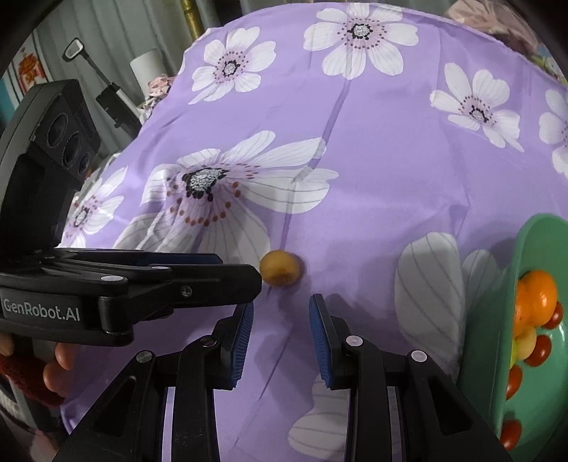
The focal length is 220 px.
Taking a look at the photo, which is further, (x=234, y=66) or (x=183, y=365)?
(x=234, y=66)

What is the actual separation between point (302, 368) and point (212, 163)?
22.5cm

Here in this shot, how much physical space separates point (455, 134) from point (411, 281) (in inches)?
10.61

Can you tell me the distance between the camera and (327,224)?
15.4cm

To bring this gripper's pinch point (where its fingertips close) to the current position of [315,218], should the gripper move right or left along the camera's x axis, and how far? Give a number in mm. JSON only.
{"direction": "right", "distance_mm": 23}

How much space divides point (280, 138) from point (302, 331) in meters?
0.229

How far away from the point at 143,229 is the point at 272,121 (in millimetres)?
236

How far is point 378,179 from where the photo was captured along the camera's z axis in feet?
0.589

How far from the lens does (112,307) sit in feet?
0.142

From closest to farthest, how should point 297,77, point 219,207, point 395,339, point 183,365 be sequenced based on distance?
point 183,365 → point 395,339 → point 219,207 → point 297,77

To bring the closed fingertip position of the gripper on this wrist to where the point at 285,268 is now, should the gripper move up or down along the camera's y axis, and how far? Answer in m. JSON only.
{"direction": "up", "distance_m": 0.021}

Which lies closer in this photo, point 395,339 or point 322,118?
point 395,339

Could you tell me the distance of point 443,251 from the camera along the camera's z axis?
11.0 centimetres

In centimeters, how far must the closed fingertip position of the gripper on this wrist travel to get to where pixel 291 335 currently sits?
2.3

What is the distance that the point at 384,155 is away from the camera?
0.205 metres

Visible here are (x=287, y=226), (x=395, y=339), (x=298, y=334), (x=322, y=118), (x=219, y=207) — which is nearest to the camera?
(x=395, y=339)

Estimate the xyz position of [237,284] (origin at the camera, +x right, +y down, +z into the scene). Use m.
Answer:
(-0.020, 0.018, 0.096)

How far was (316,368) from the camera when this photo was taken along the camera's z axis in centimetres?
11.8

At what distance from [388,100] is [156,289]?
0.417 meters

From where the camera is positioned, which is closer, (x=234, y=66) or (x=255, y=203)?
(x=255, y=203)

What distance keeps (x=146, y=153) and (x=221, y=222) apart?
10.75 inches

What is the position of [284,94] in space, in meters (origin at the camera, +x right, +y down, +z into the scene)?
(0.004, -0.283, 0.346)

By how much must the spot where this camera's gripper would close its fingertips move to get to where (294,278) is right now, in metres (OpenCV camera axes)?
(0.007, -0.013, 0.015)

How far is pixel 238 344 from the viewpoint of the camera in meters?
0.078

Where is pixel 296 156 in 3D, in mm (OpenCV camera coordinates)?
(14, -95, 226)

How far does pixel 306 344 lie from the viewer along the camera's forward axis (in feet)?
0.418

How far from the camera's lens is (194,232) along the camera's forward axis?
7.70 inches
